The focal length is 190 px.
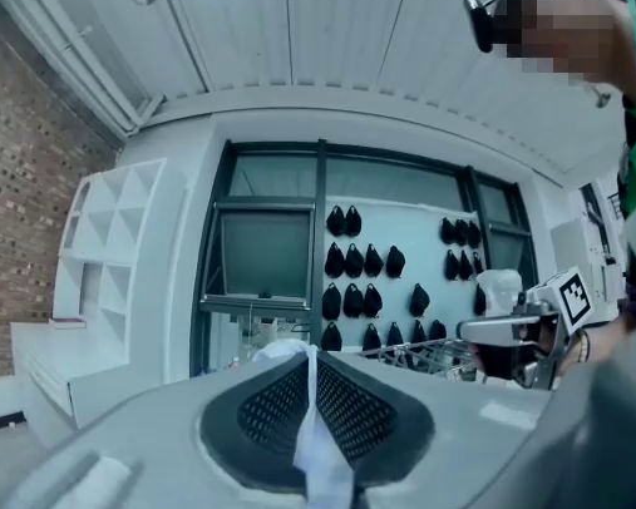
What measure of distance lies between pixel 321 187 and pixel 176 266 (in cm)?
124.0

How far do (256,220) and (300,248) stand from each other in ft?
1.52

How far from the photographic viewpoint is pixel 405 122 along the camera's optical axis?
1.46 m

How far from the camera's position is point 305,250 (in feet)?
5.24

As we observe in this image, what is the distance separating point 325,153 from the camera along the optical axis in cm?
162.6

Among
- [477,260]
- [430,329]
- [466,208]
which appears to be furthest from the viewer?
[466,208]

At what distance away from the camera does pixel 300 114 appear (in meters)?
1.41

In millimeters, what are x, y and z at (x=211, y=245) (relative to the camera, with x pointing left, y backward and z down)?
(861, -1405, -79)

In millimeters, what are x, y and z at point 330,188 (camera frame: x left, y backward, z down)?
(-122, -1759, -633)

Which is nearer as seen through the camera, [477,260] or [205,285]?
[205,285]

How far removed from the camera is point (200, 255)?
1.33 metres

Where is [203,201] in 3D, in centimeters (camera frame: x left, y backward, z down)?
(91.4, -135.2, -43.4)

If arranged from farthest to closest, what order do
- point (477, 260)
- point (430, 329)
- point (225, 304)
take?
point (477, 260) > point (430, 329) > point (225, 304)

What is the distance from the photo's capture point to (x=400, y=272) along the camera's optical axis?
1488mm

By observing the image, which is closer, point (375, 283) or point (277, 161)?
point (375, 283)

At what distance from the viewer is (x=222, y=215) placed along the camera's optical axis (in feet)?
5.02

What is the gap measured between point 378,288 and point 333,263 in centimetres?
42.6

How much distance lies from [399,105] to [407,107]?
0.08 metres

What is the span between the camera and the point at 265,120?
1.44m

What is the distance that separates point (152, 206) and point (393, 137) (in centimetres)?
197.1

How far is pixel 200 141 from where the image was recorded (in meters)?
1.30

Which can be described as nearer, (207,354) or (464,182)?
(207,354)

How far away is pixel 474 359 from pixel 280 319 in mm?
1386
